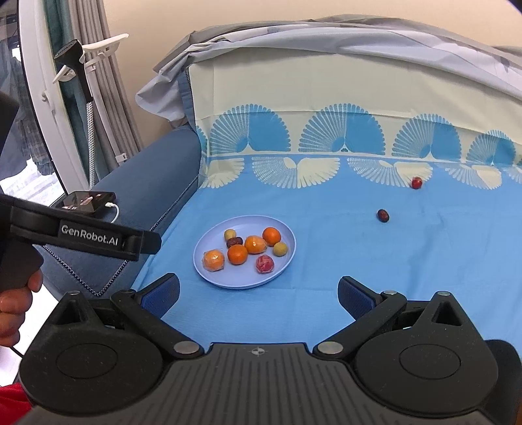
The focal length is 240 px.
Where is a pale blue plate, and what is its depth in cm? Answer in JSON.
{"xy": [243, 276], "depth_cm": 42.7}
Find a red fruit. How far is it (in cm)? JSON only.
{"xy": [263, 263], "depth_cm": 41.4}
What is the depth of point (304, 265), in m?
0.428
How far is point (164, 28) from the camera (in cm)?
74.4
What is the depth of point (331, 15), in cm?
60.8
